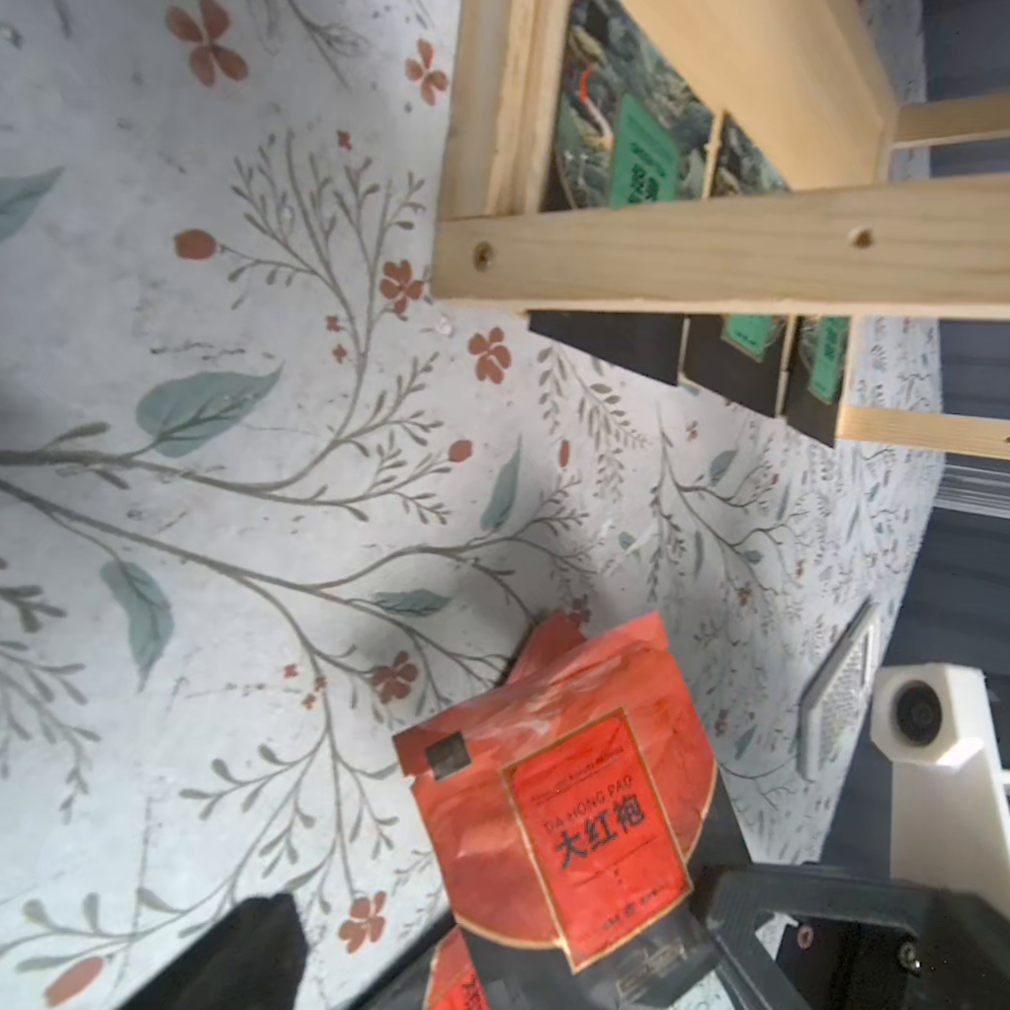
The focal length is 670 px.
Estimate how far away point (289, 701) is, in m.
0.172
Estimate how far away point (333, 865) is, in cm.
19.3
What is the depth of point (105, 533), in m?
0.133
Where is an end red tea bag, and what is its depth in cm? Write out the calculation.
Position in the image: (568, 792)
Endpoints: (451, 903), (727, 801)
Apparent span = √((727 − 451)² + (903 − 801)²) = 294 px
Actual span ≈ 8.2 cm
Distance from the camera = focal length × actual span / apparent span = 670 × 8.2 / 294 = 18.7 cm
